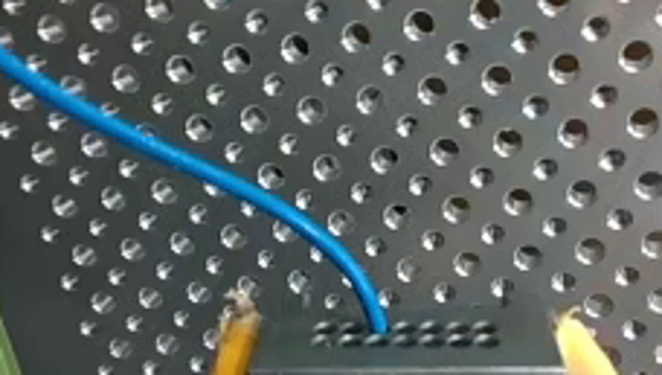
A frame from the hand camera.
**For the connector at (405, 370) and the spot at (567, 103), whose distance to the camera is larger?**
the spot at (567, 103)

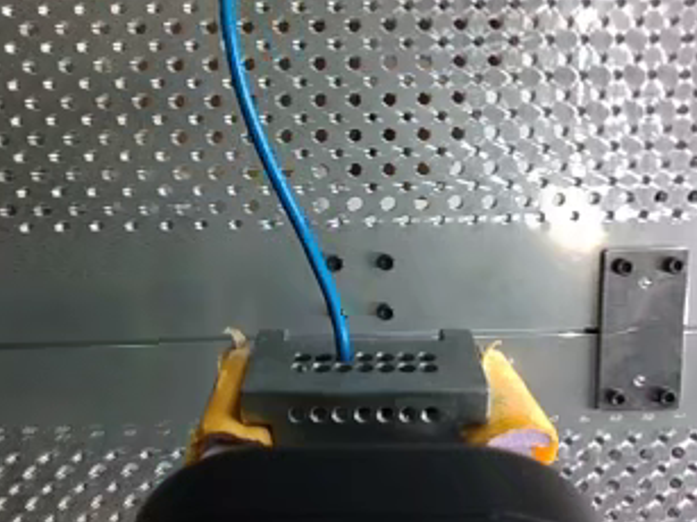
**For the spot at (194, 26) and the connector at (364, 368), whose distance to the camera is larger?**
the spot at (194, 26)

